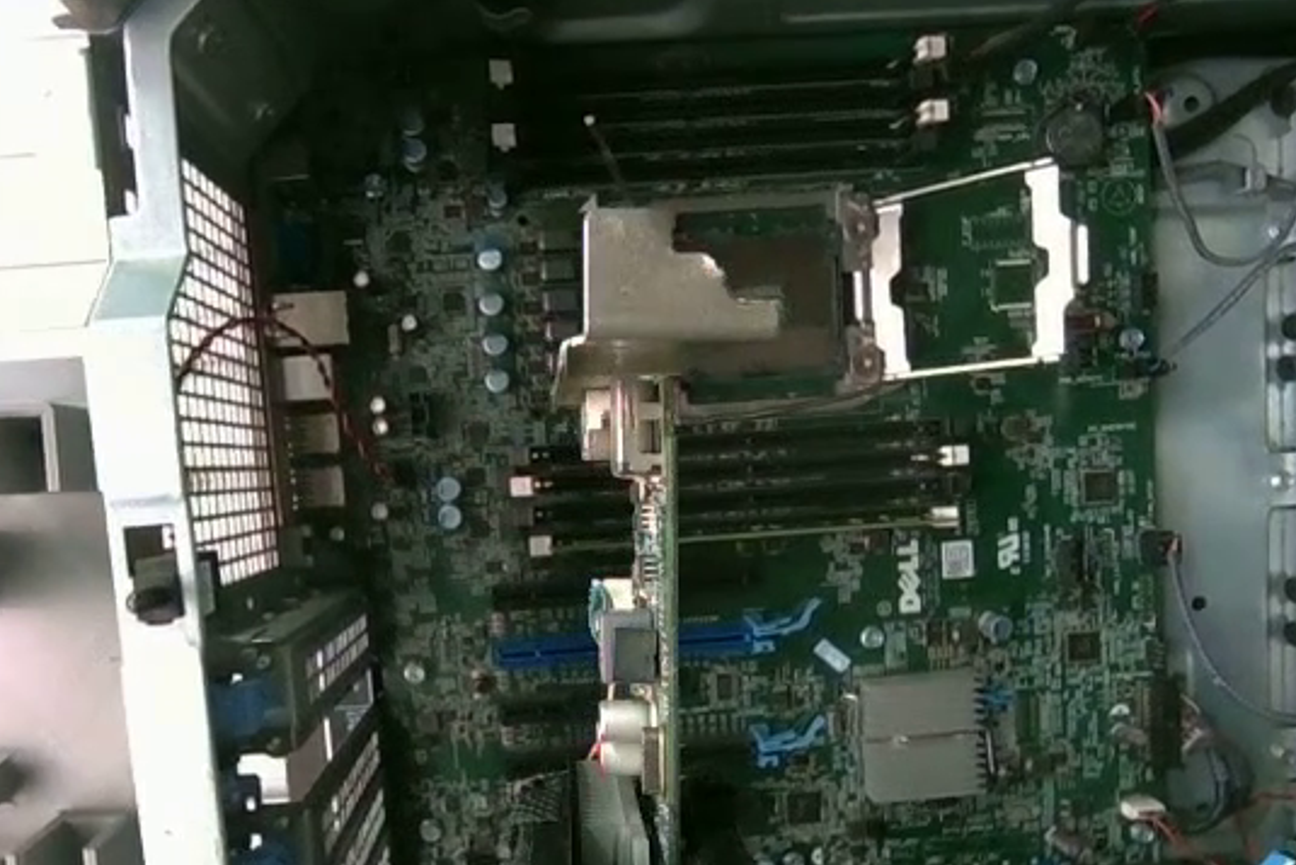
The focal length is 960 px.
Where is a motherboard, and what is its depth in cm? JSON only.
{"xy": [924, 686], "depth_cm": 34.0}
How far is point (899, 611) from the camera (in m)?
0.34
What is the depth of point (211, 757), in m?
0.19
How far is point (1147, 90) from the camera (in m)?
0.33
